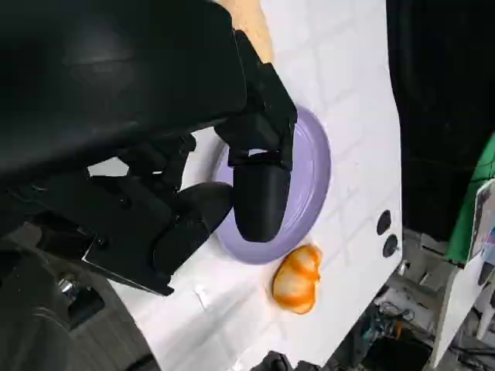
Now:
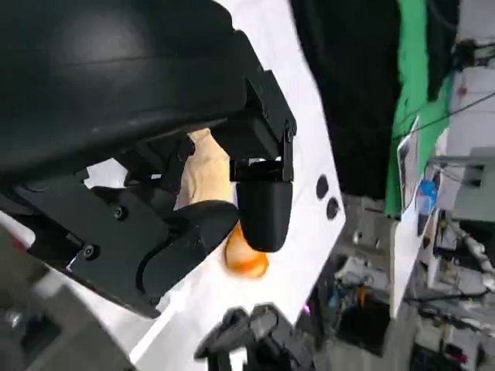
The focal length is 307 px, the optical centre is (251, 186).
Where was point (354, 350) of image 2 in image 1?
out of view
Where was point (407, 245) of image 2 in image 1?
[465, 293]
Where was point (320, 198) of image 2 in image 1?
[380, 233]
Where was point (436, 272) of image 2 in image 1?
[489, 322]
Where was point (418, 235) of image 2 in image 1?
[479, 283]
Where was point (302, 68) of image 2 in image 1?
[387, 96]
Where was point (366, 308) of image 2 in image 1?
[401, 341]
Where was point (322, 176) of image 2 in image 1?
[387, 212]
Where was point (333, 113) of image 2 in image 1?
[408, 141]
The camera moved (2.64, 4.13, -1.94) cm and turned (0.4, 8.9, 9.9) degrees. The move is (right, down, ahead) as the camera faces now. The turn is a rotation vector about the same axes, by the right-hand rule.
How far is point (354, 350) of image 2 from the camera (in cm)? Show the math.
Match in image 1: out of view, so can't triangulate
Depth: about 269.5 cm
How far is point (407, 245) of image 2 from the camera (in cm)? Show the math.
Match in image 1: (465, 293)
Lens distortion: small
Without the rotation = (465, 293) rotated by (-0.4, -8.9, -9.9) degrees = (415, 254)
Disparity in y = 254 - 245 = 9 px, too small to triangulate
Depth: about 131.0 cm
